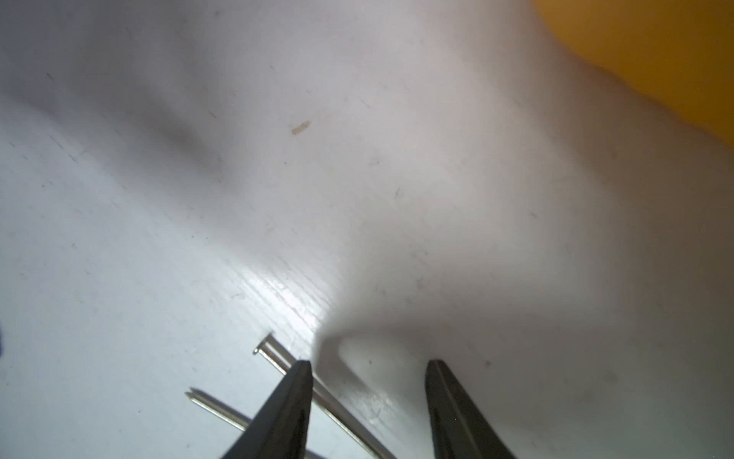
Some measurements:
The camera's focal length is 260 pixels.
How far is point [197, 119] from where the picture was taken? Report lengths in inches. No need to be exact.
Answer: That's 4 in.
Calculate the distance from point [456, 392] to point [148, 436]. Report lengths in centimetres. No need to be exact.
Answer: Approximately 13 cm.
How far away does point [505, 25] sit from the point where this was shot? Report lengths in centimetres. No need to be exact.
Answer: Maybe 8 cm.
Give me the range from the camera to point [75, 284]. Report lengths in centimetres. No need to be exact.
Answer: Its depth is about 10 cm.
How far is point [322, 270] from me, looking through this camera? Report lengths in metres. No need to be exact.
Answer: It's 0.09 m away.
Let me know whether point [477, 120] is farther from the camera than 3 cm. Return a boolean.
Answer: true
